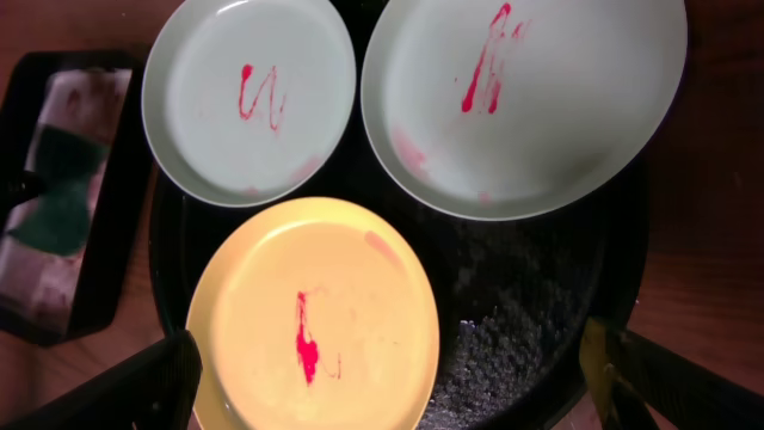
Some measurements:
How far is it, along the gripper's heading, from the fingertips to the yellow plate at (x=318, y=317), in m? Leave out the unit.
0.140

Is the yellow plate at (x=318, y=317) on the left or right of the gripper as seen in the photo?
left

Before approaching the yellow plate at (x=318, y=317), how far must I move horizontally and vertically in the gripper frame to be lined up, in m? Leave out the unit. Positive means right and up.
[-0.042, -0.104]

